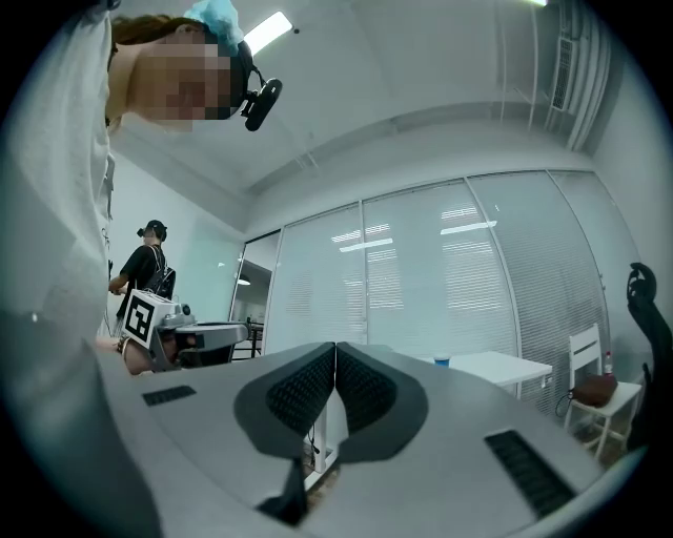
> point x=231, y=233 further from lens than point x=340, y=238
Return a boolean.
True
> point x=430, y=312 further from lens than point x=243, y=297
Return a boolean.
False
> point x=281, y=160 further from lens than point x=398, y=185
Return a boolean.
True
> Measure how far point x=340, y=238 and point x=430, y=312 are from each other. (Unit: metres)
~1.05 m
> Please determine how far apart point x=281, y=160 and point x=197, y=270 are. (Unit: metres)
~2.08 m
> For this image, determine the depth of point x=197, y=270. (Unit: metres)
~1.82 m
